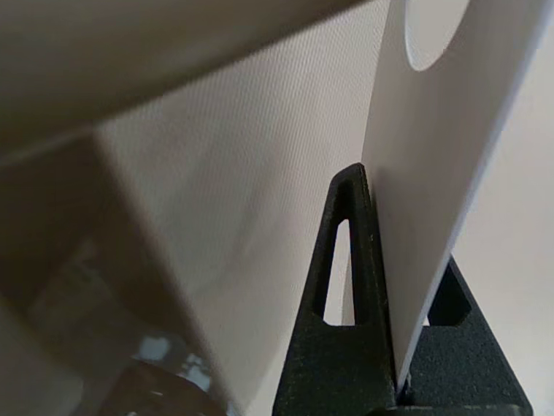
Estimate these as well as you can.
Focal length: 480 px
Query: Where along the depth axis is the spot at 219,178, counting from the camera? I need it in centimeters. Just the number.
Result: 20.6
Query: Which is closer to where the photo was taken from, the spot at 231,113 or the spot at 261,323?
Result: spot at 231,113
Query: What's the length of the vector from the spot at 245,327 to the spot at 231,113? I need it in centimeters. Just the number.
Result: 11.7
Query: how far is the spot at 219,178 from the spot at 225,315 in real life
I need it in centimeters. Just the number.
Result: 7.6
Query: distance camera the spot at 298,98
I need it in centimeters. Just the number.
Result: 21.1
Query: depth check: the spot at 245,327 vs the spot at 501,275, which is farther
Result: spot at 501,275
Query: need distance the spot at 501,275 to the spot at 261,323
I need it in centimeters. Just the number.
Result: 30.1
Query: How far away does the spot at 225,315 sit from the point where this was shot? I need it in centimeters. Just the number.
Result: 24.3
